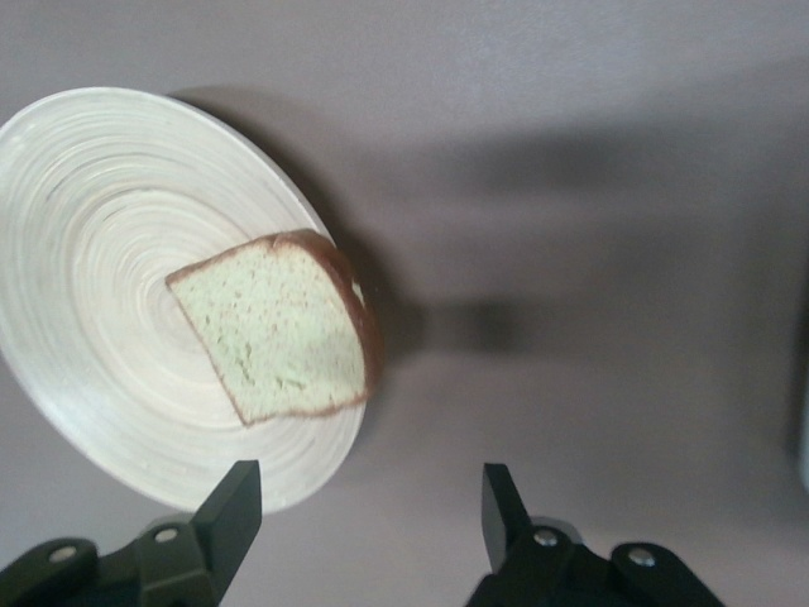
The separation between the fingertips and the plate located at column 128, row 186 measures 27 cm.
To line up with the bread, the gripper must shift left.
Moving straight along its axis, the tool tip reaches the level of the bread after 12 cm.
Seen from the hand camera, aiming at the bread calls for a shift up.
